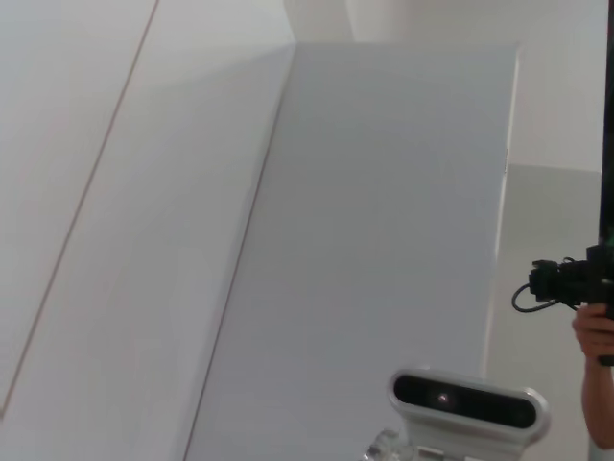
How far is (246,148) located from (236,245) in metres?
0.151

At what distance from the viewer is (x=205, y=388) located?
2.744 ft

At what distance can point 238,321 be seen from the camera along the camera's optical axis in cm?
86.9

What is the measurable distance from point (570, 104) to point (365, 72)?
4.974ft

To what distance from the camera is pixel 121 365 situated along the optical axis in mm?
640

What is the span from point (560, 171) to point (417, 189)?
1463mm

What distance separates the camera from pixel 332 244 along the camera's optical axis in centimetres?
89.3

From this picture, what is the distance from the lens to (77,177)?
54.1 cm

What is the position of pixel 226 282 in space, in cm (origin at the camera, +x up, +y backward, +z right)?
(-7.5, -87.9, -11.1)

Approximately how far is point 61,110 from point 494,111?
2.221 feet

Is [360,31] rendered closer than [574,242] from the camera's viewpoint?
Yes

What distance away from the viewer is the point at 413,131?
0.951 meters

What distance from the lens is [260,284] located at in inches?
34.91

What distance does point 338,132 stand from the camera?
975 mm

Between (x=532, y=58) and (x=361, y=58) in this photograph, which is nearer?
(x=361, y=58)

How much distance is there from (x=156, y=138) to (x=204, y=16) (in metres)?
0.191

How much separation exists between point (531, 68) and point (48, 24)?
7.114 ft

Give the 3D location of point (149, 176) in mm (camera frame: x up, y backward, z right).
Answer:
(64, -654, -169)

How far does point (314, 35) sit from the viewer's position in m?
1.227

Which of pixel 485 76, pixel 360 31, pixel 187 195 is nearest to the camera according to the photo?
pixel 187 195

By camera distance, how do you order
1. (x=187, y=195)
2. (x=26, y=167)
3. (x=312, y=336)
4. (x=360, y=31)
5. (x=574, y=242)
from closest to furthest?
1. (x=26, y=167)
2. (x=187, y=195)
3. (x=312, y=336)
4. (x=360, y=31)
5. (x=574, y=242)

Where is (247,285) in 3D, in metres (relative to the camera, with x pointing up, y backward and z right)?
(-0.080, -0.889, -0.082)
